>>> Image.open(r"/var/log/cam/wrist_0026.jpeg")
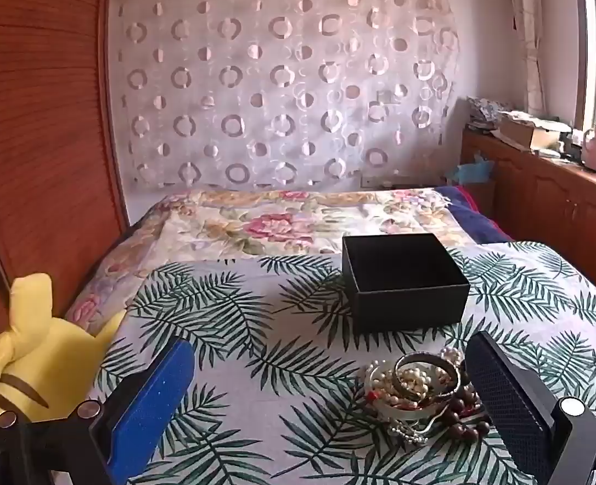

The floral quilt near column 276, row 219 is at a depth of 1.4m.
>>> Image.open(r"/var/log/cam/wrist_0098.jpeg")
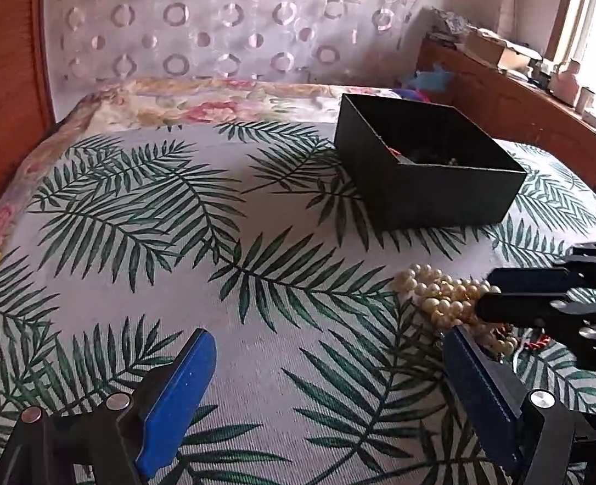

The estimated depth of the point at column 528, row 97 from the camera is 1.2m.
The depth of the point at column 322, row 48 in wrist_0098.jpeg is 1.9m.
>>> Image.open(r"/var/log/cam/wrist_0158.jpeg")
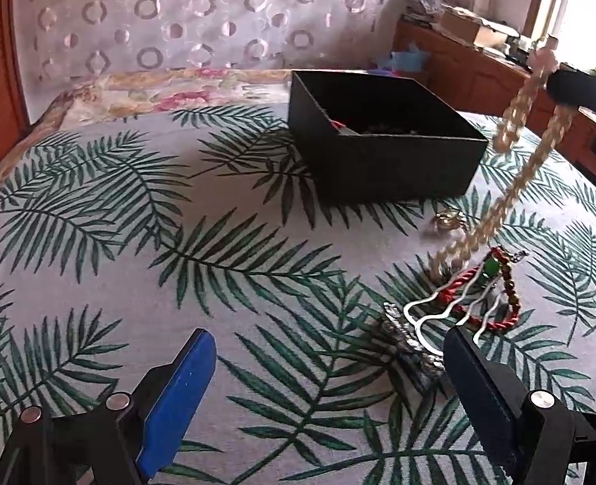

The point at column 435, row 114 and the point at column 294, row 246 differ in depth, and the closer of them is the point at column 294, row 246.
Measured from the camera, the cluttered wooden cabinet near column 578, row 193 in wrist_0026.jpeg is 1.1m away.
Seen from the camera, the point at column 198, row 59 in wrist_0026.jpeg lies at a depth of 1.8m.
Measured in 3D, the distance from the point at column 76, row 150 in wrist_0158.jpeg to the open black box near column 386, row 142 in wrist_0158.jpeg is 0.3m.
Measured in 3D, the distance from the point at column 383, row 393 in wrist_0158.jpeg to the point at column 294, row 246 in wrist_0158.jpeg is 0.1m.
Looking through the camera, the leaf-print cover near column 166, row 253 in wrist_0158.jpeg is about 0.2m away.
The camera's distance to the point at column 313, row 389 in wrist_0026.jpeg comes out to 0.3m.
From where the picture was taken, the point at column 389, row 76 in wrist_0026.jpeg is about 1.9m away.
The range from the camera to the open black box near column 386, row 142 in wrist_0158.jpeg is 0.2m.
